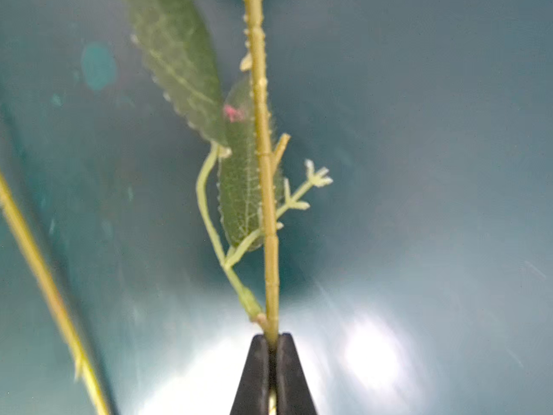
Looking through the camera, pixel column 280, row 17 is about 9.7 cm away.
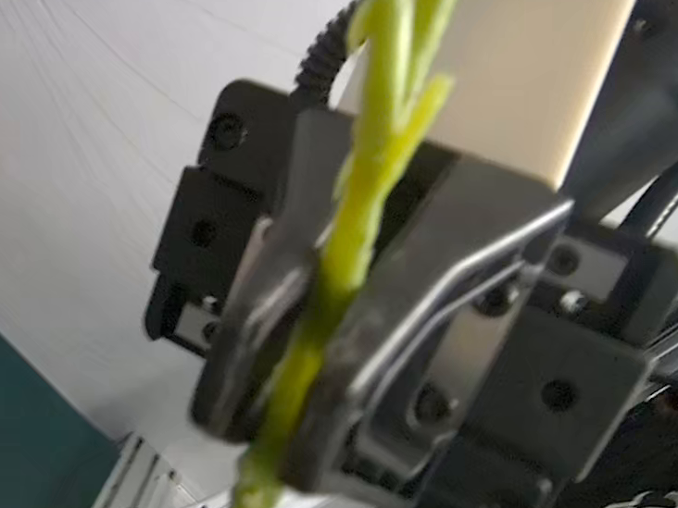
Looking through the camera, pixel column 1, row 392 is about 61.7 cm away.
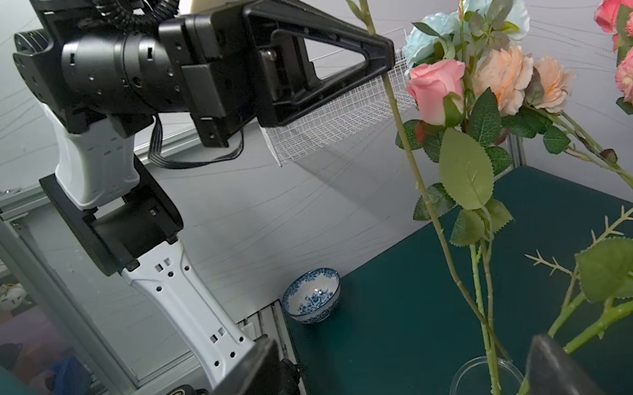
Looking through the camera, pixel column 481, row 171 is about 27.0 cm away.
